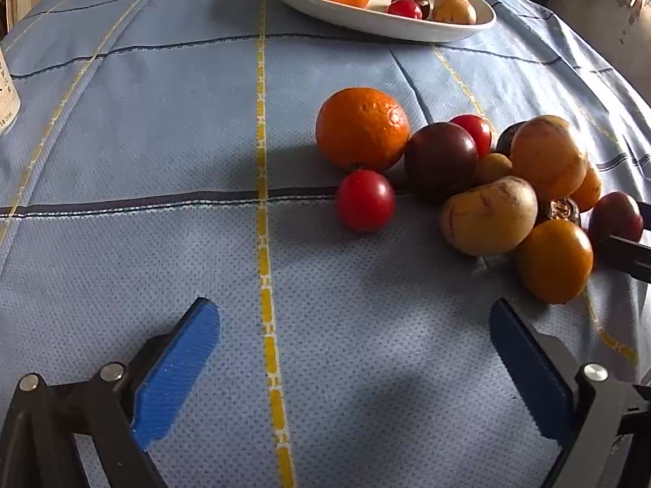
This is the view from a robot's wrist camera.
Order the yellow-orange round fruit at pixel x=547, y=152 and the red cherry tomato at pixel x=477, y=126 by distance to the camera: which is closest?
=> yellow-orange round fruit
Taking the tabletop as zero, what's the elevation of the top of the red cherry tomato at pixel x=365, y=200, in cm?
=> 2
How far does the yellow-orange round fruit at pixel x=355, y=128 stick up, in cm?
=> 4
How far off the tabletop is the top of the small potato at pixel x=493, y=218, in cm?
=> 4
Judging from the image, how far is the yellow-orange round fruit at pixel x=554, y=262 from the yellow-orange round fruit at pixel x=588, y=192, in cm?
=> 7
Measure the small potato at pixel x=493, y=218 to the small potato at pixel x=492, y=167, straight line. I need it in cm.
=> 5
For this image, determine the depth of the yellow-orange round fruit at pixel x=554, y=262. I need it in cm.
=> 13
